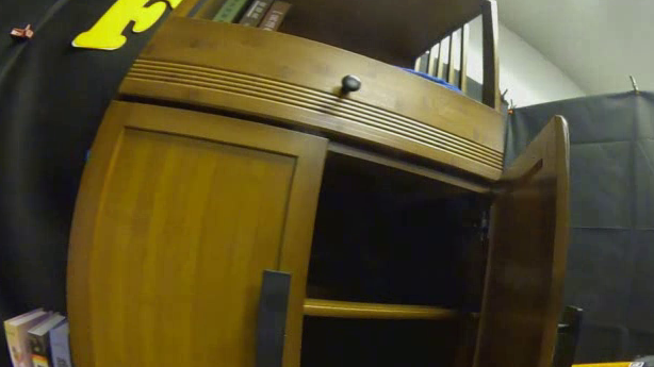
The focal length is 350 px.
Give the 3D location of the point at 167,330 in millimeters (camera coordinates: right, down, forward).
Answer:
(-192, 173, 325)

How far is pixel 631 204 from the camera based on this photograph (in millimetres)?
842

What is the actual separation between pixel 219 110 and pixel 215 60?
84 millimetres

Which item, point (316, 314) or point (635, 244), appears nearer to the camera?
point (316, 314)

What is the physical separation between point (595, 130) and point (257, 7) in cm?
129.9

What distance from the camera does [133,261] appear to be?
33.1 cm

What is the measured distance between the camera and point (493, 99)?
1.890 ft

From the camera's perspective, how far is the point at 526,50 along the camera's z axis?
191.6 centimetres

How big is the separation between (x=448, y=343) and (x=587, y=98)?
1.33m

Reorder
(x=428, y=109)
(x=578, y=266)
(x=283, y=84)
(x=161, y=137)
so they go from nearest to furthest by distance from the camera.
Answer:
(x=161, y=137), (x=283, y=84), (x=428, y=109), (x=578, y=266)

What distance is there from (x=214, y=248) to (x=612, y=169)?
1.32 m

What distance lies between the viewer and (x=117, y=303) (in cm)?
31.2

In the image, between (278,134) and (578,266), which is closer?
(278,134)

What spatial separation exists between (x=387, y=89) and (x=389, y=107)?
35mm

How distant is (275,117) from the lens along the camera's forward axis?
418mm

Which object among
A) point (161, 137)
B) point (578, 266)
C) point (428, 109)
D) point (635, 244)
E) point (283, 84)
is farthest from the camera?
point (578, 266)

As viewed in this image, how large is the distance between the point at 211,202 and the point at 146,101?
17.6 centimetres

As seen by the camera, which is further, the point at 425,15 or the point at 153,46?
the point at 425,15

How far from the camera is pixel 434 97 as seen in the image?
50.4cm

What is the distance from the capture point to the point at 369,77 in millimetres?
475

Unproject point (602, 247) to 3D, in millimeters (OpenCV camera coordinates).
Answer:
(958, 221, 891)

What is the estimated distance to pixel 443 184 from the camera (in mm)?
510

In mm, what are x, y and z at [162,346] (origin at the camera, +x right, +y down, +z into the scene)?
(-202, 193, 318)
